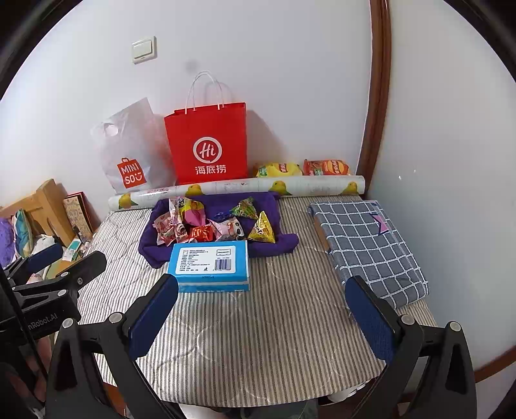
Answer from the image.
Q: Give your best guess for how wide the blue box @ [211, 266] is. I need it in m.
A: Approximately 0.099 m
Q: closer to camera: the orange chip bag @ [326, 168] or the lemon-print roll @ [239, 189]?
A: The lemon-print roll
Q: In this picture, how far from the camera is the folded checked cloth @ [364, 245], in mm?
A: Approximately 431 mm
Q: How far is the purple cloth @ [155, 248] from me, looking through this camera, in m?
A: Approximately 0.404 m
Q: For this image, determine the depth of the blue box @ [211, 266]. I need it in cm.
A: Approximately 34.9 cm
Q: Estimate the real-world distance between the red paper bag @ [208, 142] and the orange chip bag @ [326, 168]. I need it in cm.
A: Approximately 41.2 cm
